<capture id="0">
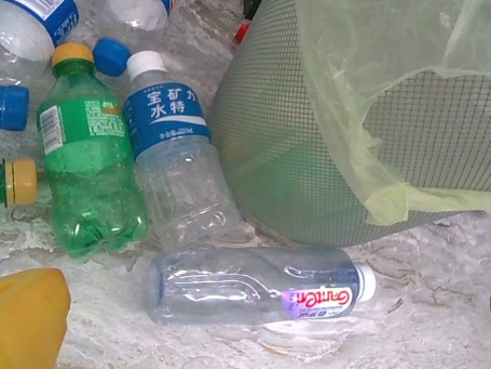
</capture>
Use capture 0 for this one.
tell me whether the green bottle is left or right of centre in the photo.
left
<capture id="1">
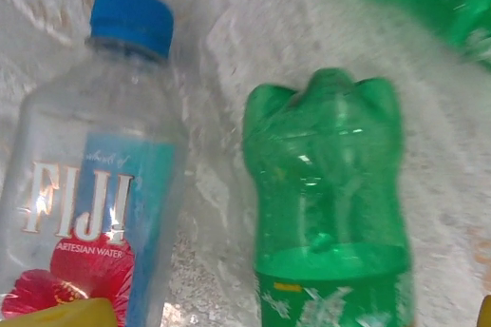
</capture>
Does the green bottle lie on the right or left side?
right
